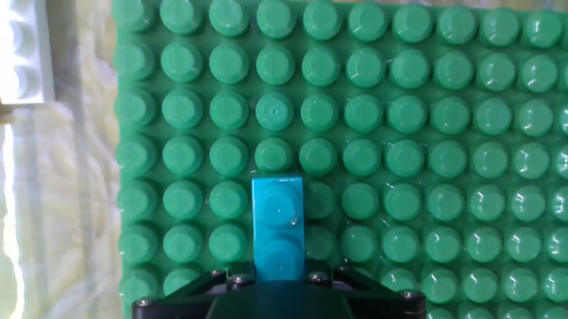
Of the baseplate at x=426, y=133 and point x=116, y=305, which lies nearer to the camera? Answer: Going with the baseplate at x=426, y=133.
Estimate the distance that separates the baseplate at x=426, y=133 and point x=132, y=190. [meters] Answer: I get 0.188 meters.
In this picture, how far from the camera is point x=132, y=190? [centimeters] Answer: 24.5 centimeters, roughly.
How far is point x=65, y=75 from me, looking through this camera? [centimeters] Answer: Around 32.5 centimeters.
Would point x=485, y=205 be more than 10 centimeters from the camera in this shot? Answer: yes
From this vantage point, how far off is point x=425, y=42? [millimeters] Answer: Estimated at 253 millimeters.
